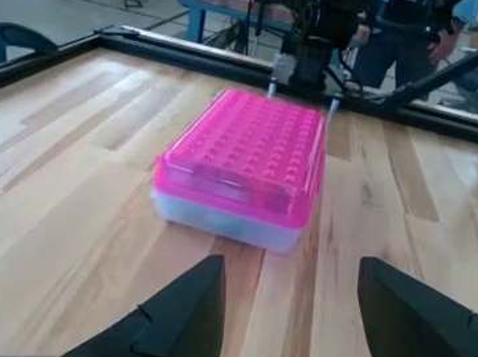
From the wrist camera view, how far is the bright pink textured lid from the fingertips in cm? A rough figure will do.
24
